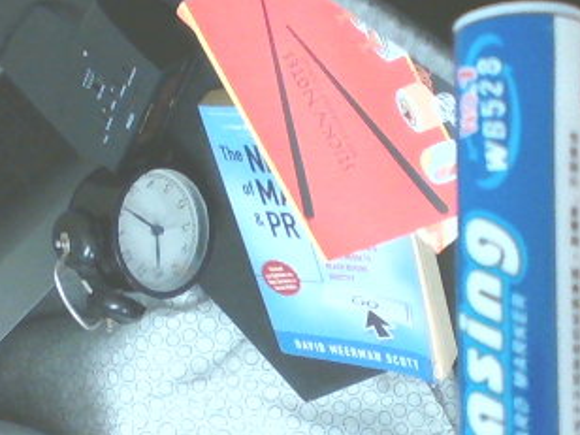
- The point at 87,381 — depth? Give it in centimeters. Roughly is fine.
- 100 cm
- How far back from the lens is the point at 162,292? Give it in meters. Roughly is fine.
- 0.77 m
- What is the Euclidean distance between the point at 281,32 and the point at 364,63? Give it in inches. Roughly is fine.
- 2 in
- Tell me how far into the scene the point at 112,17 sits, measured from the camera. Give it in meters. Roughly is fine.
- 0.71 m
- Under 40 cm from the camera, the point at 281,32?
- Nope
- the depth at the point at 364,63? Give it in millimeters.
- 624 mm
